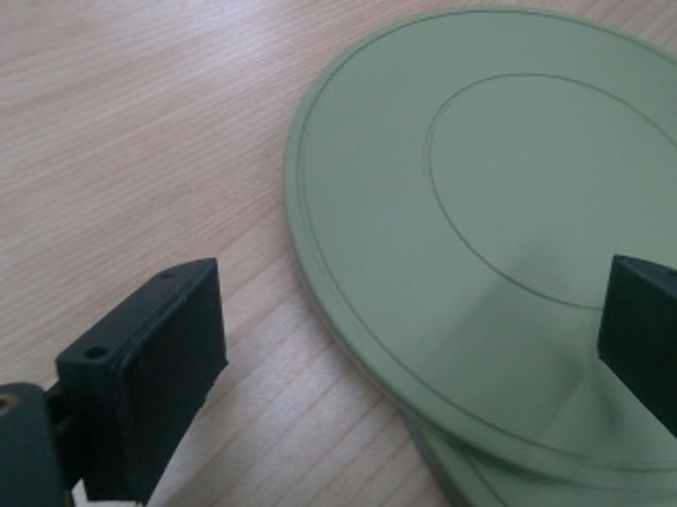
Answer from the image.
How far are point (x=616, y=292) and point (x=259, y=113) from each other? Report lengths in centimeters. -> 12
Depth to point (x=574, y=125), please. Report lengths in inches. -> 6
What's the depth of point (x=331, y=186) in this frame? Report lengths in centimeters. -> 13
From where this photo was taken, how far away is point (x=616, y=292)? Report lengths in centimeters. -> 8
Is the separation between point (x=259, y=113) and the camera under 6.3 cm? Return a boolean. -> false
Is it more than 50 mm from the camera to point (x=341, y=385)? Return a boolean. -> true
